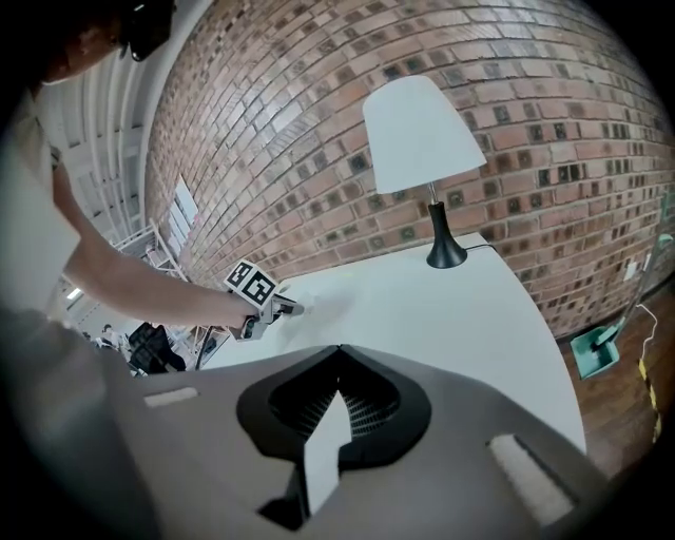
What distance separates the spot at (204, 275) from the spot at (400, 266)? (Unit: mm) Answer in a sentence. A straight line from the spot at (204, 275) to the spot at (400, 266) would be 1690 millimeters long.
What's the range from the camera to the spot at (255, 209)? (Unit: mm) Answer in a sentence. The camera sees the spot at (255, 209) at a depth of 608 millimeters.
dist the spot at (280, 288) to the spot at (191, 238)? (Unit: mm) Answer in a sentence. In the real scene, the spot at (280, 288) and the spot at (191, 238) are separated by 1026 millimeters, point to point.
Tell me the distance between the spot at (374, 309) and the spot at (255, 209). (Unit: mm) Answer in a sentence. The spot at (374, 309) and the spot at (255, 209) are 615 millimeters apart.
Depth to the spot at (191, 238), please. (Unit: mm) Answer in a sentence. Seen from the camera, the spot at (191, 238) lies at a depth of 1002 millimeters.
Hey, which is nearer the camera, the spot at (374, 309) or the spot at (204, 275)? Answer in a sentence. Comparing the spot at (374, 309) and the spot at (204, 275), the smaller distance from the camera belongs to the spot at (374, 309).
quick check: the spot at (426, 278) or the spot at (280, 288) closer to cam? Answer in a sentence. The nearer to the camera, of the spot at (426, 278) and the spot at (280, 288), is the spot at (426, 278).
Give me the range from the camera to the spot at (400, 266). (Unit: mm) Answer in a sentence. From where the picture was taken, the spot at (400, 266) is about 410 millimeters away.
